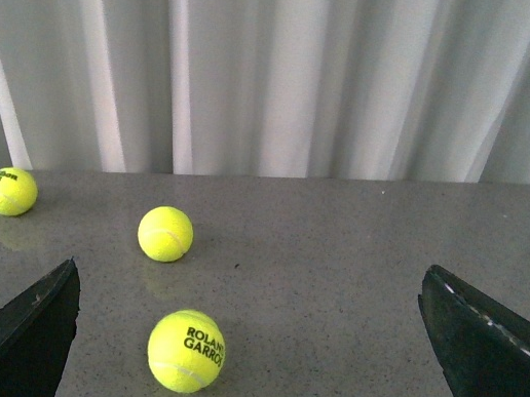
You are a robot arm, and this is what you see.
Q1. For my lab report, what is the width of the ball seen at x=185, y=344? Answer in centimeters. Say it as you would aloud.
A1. Seven centimetres.

